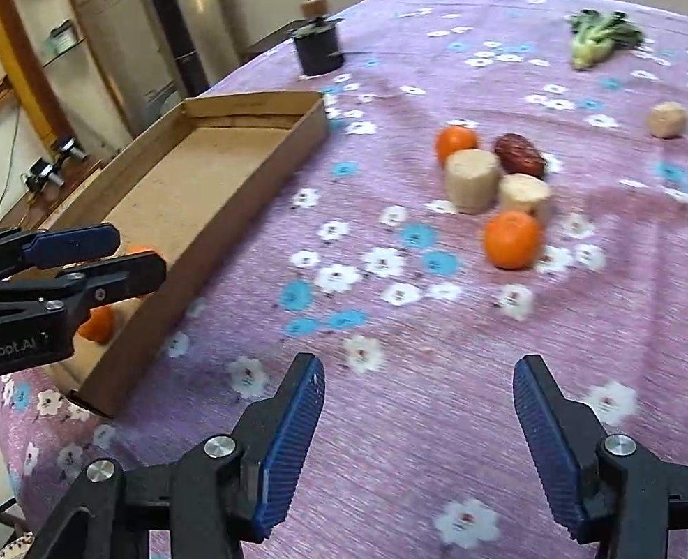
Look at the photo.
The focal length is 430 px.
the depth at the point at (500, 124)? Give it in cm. 31.5
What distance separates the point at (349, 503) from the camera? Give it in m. 0.172
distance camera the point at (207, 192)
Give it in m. 0.359
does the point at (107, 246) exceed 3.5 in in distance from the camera Yes
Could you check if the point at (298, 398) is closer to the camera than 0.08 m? No
